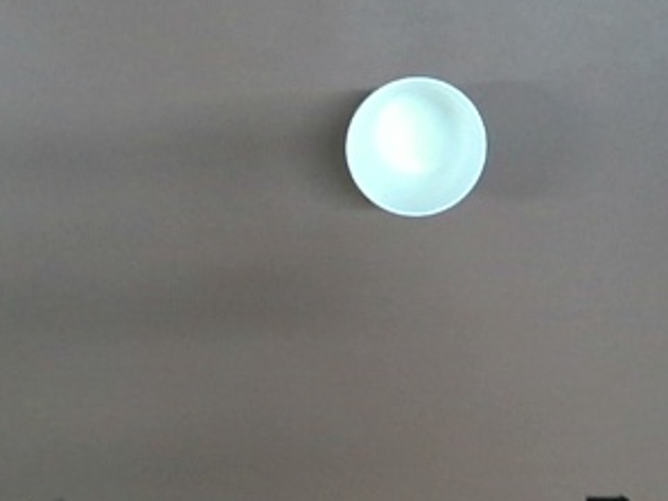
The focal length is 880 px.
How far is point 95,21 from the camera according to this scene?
1.832 feet

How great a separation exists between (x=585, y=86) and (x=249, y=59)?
21.3 centimetres

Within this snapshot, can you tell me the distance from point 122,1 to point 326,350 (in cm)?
26.3

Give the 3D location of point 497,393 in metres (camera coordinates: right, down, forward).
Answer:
(0.110, 0.095, 0.586)

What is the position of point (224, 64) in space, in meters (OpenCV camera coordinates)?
(-0.069, -0.119, 0.556)

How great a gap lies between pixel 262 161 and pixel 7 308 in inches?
8.04

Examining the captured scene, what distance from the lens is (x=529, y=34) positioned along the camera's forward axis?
1.743 feet

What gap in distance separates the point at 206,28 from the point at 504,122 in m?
0.198

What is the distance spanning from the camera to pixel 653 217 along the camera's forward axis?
548mm

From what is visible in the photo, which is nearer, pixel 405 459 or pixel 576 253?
pixel 576 253

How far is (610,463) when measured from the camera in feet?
1.931

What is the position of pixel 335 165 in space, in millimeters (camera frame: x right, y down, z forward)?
(1, -55, 563)

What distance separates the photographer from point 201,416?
61.2cm

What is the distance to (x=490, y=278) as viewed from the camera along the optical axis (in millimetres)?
569

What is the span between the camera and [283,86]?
555 mm

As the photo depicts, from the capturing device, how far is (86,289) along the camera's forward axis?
0.600 meters

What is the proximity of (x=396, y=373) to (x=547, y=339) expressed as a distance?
0.103 meters

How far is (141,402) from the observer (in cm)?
61.4

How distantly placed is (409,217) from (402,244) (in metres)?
0.018

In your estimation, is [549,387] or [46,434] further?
[46,434]
